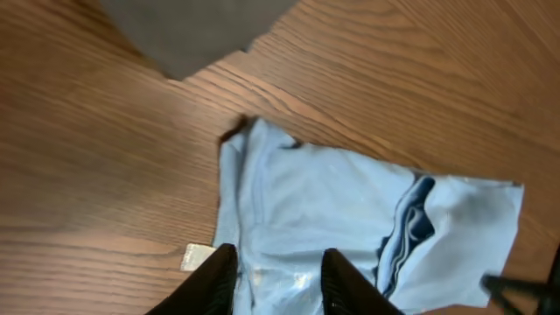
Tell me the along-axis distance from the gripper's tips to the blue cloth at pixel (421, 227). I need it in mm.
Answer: Still 210 mm.
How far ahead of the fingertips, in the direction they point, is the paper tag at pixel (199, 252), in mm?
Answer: Around 123 mm forward.
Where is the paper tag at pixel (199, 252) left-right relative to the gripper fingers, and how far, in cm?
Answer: It comes to 7.4 cm left.
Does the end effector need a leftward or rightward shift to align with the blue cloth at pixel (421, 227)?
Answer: That's right.
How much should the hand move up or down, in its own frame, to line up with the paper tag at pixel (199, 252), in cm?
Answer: Move the gripper 11.9 cm down.
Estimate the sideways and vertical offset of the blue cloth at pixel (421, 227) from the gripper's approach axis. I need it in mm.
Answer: You'd move 176 mm right and 161 mm down.
